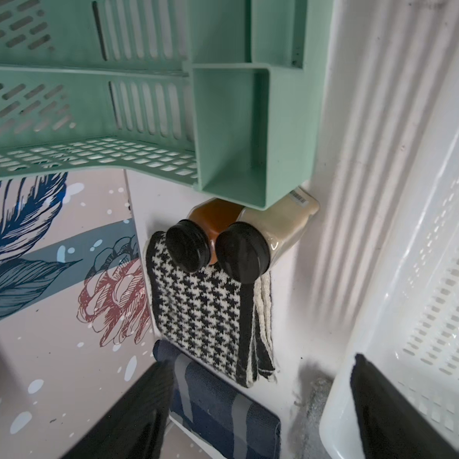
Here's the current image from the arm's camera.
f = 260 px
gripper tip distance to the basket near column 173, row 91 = 28cm
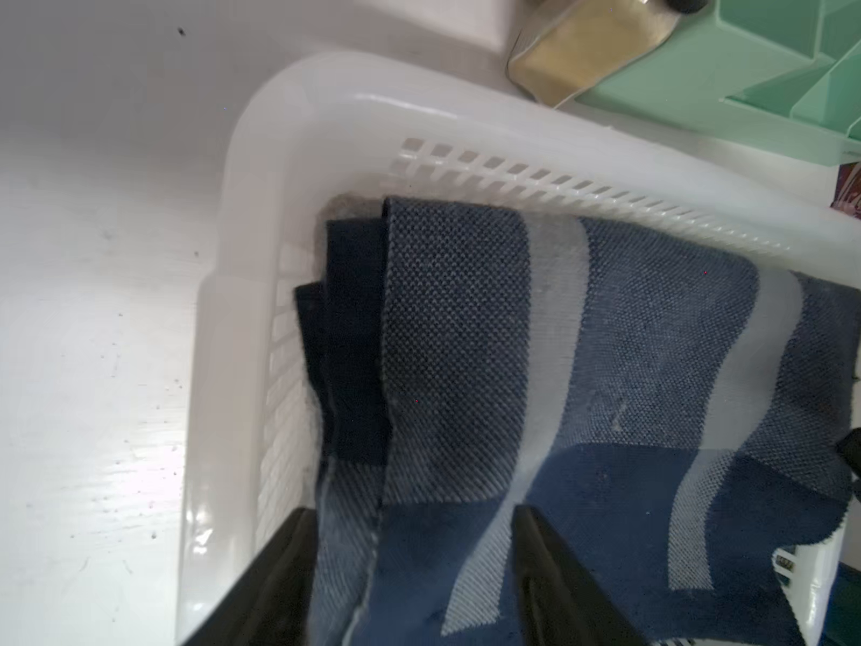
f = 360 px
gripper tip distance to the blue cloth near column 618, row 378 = 11cm
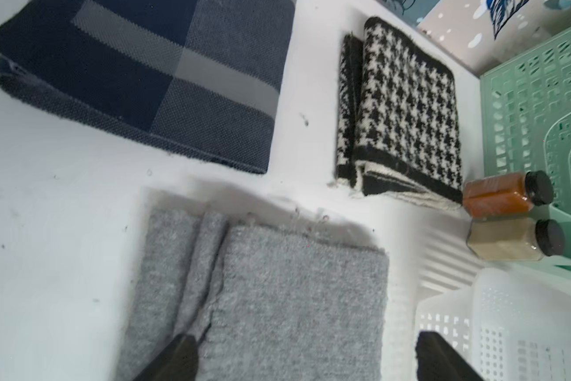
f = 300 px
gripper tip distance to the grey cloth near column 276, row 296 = 16cm
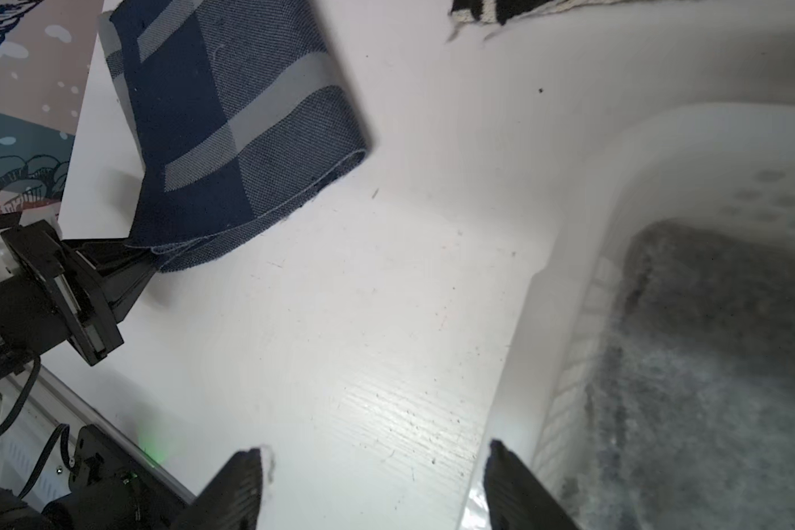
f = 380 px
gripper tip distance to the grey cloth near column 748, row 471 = 16cm
